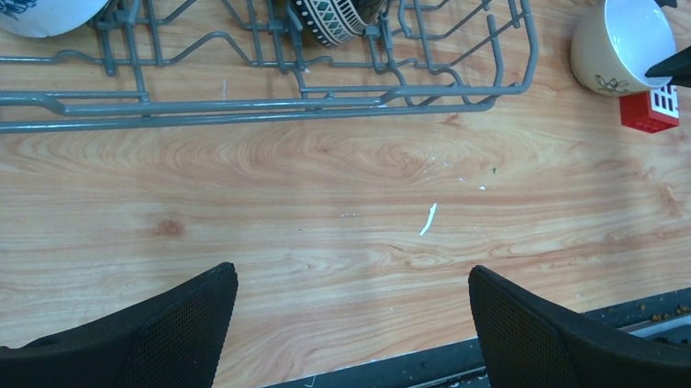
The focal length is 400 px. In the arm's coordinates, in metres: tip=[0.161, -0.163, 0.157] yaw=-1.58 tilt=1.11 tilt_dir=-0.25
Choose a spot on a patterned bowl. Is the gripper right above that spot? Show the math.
Patterned bowl: at (335, 18)
Spot straight below the gripper: (262, 282)
Error right in the image ≈ 0.021 m
Error up in the image ≈ 0.168 m
Image right, in the arm's axes = (cos(yaw), sin(yaw)) = (cos(-1.58), sin(-1.58)) = (-0.009, -1.000)
Image up, in the arm's axes = (-sin(yaw), cos(yaw)) = (1.000, -0.009)
Move = error right × image right + error up × image up = 0.021 × (-0.009, -1.000) + 0.168 × (1.000, -0.009) = (0.168, -0.023) m
Target = tip + move = (0.161, -0.163) + (0.168, -0.023) = (0.329, -0.186) m
Length of the move = √(0.168² + (-0.023)²) = 0.170 m
Lined up (within 0.02 m)? 0.170 ≥ 0.02, so no
